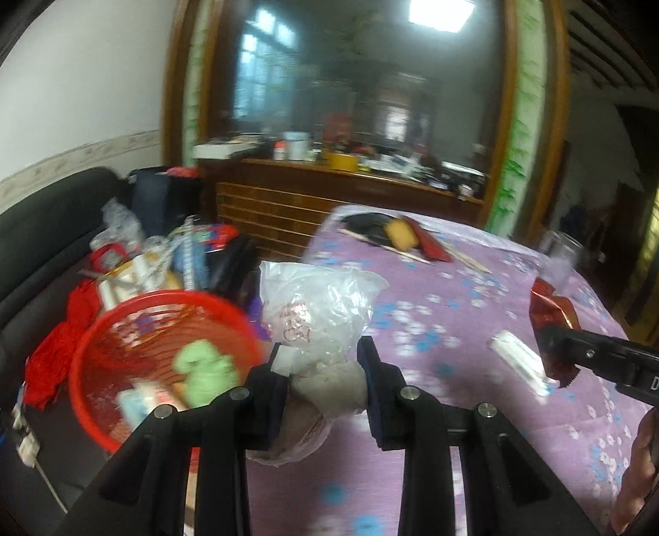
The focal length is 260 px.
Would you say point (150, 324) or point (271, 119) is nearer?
point (150, 324)

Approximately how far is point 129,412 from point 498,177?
113.4cm

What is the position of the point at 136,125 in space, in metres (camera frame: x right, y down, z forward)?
(-1.037, -0.787, 0.953)

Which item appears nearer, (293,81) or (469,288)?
(469,288)

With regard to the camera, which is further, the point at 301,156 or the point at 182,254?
the point at 301,156

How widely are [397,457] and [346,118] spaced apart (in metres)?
1.080

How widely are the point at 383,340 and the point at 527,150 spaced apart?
1.106 meters

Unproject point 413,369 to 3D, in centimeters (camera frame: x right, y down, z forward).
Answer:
(9.7, 11.6, 27.2)

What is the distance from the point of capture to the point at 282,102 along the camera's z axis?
0.961m

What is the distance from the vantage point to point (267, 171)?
0.930m

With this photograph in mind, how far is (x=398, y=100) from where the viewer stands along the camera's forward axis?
33.52 inches

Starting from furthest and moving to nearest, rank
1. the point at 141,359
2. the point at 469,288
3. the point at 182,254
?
1. the point at 182,254
2. the point at 469,288
3. the point at 141,359

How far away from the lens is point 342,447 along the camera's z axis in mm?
185

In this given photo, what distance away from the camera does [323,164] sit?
90.5cm

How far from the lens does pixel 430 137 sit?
0.894 meters

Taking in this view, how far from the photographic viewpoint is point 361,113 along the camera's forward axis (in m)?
0.907

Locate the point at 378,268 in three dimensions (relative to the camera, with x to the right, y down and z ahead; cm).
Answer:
(8.7, 0.1, 45.4)

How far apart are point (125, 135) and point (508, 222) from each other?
1945mm

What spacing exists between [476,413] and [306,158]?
1023 millimetres

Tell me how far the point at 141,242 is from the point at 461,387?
1009 mm

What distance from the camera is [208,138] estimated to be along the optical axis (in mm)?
969

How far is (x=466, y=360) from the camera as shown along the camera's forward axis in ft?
0.944

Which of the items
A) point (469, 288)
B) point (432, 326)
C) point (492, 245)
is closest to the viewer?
point (432, 326)
